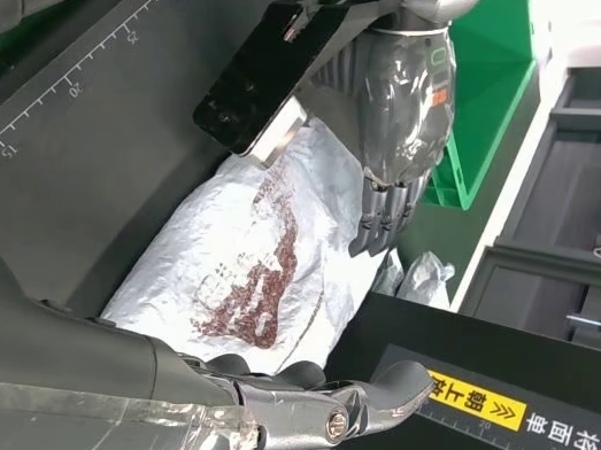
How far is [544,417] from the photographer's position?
33.4 cm

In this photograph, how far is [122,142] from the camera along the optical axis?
0.31m

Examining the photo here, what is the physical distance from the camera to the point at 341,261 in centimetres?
41.1

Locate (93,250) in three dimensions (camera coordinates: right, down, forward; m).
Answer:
(-0.124, 0.016, 0.298)

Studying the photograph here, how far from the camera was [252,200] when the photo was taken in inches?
13.61

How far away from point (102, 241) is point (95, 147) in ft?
0.18

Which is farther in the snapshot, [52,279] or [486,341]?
[486,341]

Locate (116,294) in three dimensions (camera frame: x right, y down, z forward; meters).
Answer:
(-0.112, 0.042, 0.301)

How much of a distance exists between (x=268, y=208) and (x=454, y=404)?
7.93 inches

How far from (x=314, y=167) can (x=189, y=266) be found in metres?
0.14

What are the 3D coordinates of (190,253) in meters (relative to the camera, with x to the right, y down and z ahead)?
(-0.069, 0.018, 0.311)

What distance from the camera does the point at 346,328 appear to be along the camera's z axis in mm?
443

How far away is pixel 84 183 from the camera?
290 millimetres

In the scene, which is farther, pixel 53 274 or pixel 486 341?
pixel 486 341

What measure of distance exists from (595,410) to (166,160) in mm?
334

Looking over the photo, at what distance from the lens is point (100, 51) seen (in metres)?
0.29

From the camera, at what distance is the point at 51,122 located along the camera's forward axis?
0.27 meters

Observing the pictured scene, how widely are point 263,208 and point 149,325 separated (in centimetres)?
11.4

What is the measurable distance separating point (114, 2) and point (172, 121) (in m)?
0.08

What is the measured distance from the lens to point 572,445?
1.037 ft
